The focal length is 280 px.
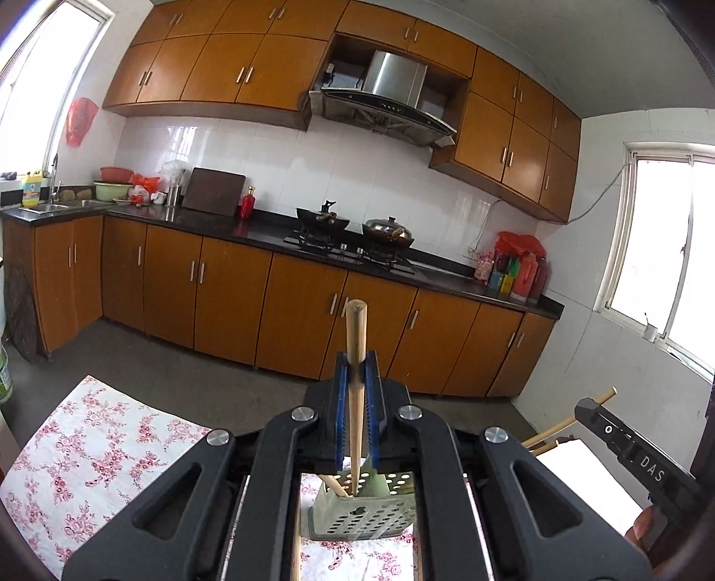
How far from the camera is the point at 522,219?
1.947m

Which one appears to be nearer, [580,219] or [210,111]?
[210,111]

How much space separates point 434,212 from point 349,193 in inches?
24.24

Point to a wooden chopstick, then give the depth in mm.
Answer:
(356, 357), 114 mm

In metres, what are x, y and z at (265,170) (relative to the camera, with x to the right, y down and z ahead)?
(-0.604, -0.798, 1.642)

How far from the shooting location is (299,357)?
1.445 m

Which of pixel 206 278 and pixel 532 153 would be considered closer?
pixel 206 278

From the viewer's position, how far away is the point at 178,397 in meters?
1.049

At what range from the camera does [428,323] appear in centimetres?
146.6

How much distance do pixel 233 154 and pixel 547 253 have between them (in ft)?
8.076

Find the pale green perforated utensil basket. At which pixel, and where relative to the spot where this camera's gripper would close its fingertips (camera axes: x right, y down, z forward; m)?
(367, 513), offset (0.011, 0.192, 0.082)

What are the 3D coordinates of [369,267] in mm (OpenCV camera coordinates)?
(63, -112, 1358)

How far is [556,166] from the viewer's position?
1.474 meters

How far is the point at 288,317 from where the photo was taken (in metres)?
1.363

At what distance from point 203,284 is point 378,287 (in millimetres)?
893

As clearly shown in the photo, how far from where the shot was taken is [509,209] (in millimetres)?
1914

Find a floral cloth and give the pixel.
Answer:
(90, 455)

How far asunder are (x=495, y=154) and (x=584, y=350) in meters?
1.378

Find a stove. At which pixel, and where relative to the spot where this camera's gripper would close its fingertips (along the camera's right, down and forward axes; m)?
[349, 250], offset (-0.040, -0.255, 1.357)

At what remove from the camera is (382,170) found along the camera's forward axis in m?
1.736

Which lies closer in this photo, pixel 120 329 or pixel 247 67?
pixel 247 67
